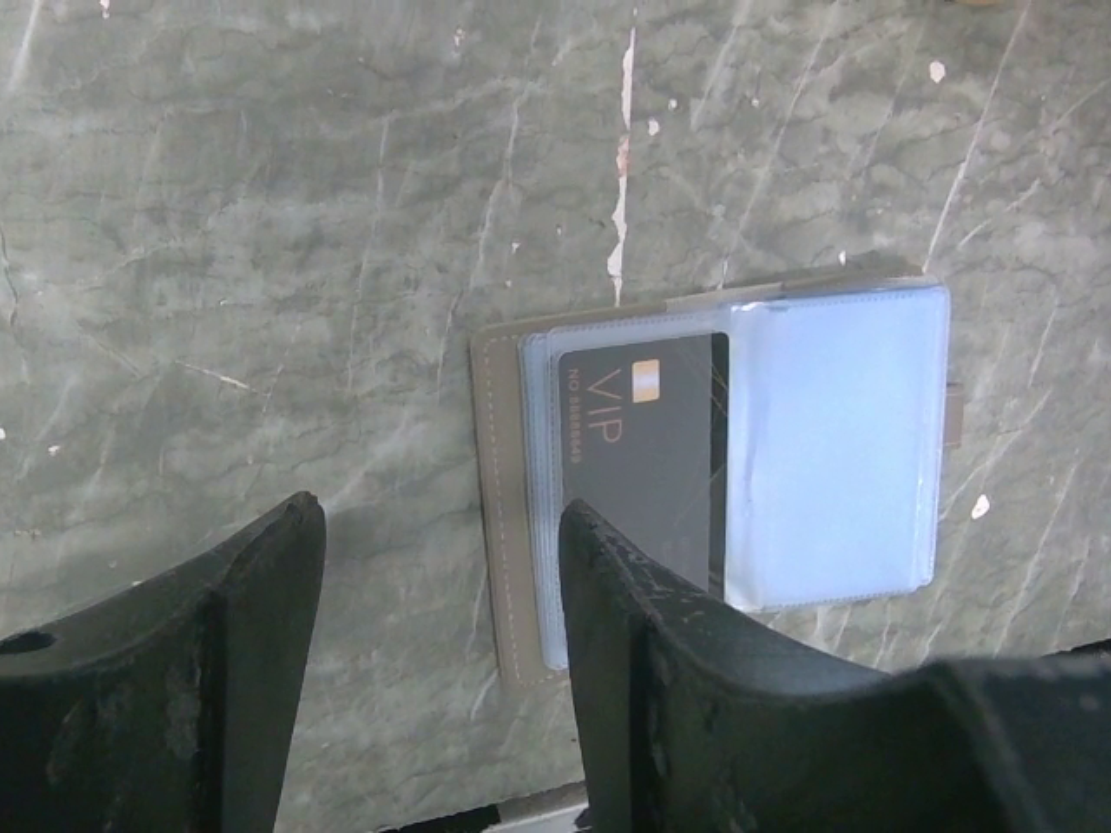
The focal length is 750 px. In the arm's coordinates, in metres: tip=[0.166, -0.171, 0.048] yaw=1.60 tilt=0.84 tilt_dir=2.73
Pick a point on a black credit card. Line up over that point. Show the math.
Black credit card: at (643, 391)
Where the gripper would land: (373, 466)
Error right in the image: about 0.071 m
Error up in the image: about 0.018 m
Image right, in the arm's axes = (cos(yaw), sin(yaw)) = (cos(1.60), sin(1.60)) = (-0.029, 1.000)
Image up, in the arm's axes = (-sin(yaw), cos(yaw)) = (-1.000, -0.029)
Move = error right * image right + error up * image up = 0.071 * (-0.029, 1.000) + 0.018 * (-1.000, -0.029) = (-0.020, 0.070) m
Target = tip + move = (0.166, -0.171) + (-0.020, 0.070) = (0.146, -0.101) m
Distance to move = sqrt((-0.020)^2 + 0.070^2) = 0.073 m
Lined up before moving (within 0.02 m)? 0.073 >= 0.02, so no
